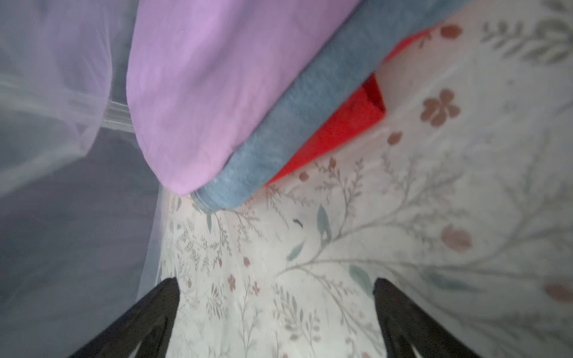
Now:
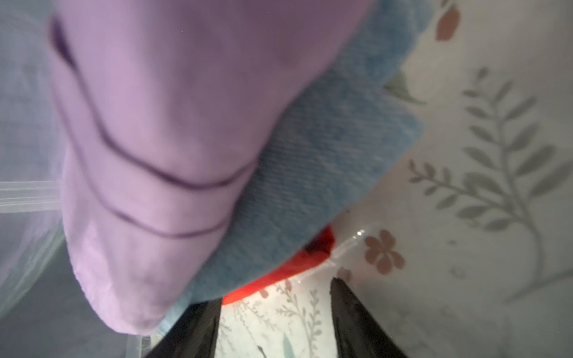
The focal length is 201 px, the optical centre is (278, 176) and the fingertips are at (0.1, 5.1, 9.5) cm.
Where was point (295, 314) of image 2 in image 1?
[336, 185]
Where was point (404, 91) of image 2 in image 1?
out of view
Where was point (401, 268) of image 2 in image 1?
[455, 117]
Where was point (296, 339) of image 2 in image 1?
[333, 206]
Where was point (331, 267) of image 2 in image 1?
[383, 134]
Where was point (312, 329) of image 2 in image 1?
[351, 193]
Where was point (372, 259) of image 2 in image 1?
[427, 117]
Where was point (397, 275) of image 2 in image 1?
[450, 124]
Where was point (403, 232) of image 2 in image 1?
[463, 85]
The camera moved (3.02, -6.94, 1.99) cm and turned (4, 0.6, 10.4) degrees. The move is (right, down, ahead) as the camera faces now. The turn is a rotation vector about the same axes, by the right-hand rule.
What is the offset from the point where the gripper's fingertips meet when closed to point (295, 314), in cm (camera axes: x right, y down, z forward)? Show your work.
Match in image 1: (336, 185)
Lens distortion: small
Corrected for the turn = (336, 185) rotated by (-4, -0.6, -10.4) degrees = (336, 189)
Parallax in y = 189 - 314 = -125 px
Pixels from centre = 189 - 176 = 13 px
Depth = (focal length * move down - pixels from centre * move ahead) / parallax = (201 * (-6.94) - 13 * 1.99) / (-125) = (-1394.94 - 25.87) / (-125) = -1420.81 / (-125) = 11.4 cm
Right of the camera: about 1.0 cm
Down from the camera: about 7.3 cm
From the fingertips = (right, down, depth) - fingertips = (1.0, 7.3, 11.4) - (0.1, 5.1, 9.5) = (0.9, 2.2, 1.9) cm
Between the fingers? no
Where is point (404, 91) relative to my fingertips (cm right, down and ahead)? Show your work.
Match in image 1: out of view, so can't triangulate
Depth by eye: about 7.9 cm
Right of the camera: about 5.0 cm
Down from the camera: about -3.1 cm
From the fingertips = (right, down, depth) - fingertips = (5.0, -3.1, 7.9) - (0.1, 5.1, 9.5) = (4.9, -8.2, -1.6) cm
Between the fingers? no
